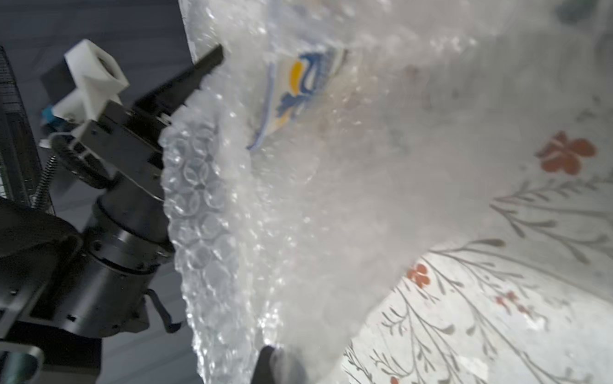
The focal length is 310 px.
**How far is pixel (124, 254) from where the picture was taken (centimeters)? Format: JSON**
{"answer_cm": 18.2}

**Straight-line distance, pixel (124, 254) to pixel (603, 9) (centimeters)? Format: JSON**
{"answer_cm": 22.5}

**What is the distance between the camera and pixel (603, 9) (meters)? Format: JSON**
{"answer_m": 0.083}

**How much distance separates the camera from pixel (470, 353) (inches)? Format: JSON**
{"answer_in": 5.8}

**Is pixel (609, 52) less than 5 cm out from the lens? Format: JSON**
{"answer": false}

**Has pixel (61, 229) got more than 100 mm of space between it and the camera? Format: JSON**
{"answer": true}

